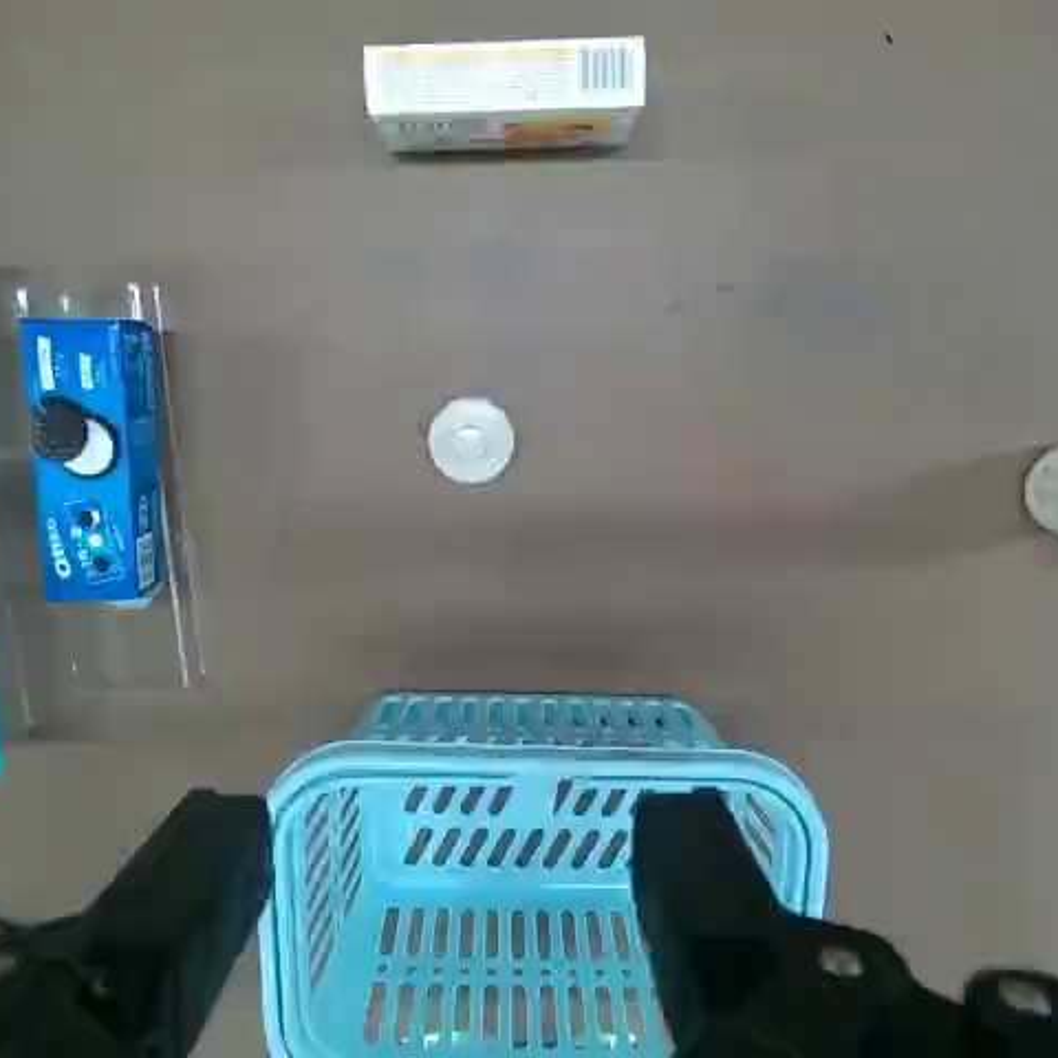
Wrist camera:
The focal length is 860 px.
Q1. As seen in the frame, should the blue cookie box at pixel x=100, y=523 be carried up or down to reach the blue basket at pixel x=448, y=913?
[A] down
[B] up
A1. A

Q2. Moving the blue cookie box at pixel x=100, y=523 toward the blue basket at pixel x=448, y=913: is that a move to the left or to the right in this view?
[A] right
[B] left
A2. A

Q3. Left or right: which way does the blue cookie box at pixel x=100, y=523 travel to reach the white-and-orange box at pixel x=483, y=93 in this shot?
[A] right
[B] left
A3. A

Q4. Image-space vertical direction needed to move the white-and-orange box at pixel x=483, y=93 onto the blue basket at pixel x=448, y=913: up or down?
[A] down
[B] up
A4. A

